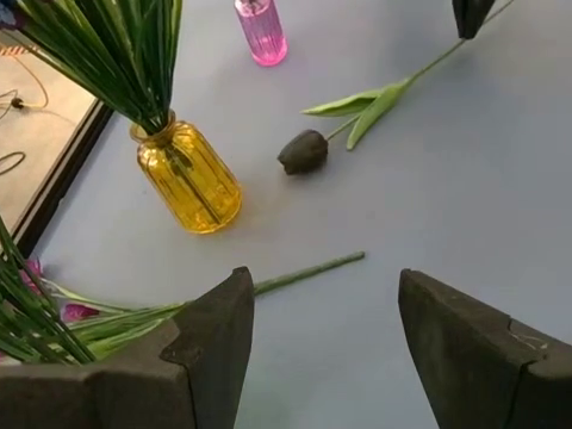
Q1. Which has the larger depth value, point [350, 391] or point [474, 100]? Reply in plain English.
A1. Point [474, 100] is deeper.

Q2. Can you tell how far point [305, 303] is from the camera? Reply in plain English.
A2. The camera is 29.2 cm from point [305, 303].

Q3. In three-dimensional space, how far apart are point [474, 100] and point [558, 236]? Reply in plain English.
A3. Roughly 15.2 cm in a straight line.

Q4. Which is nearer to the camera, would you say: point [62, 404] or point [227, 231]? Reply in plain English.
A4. Point [62, 404], by the look of it.

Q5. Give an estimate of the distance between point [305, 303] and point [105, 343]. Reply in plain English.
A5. Estimated: 16.0 cm.

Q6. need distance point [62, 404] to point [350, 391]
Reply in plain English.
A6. About 24.5 cm.

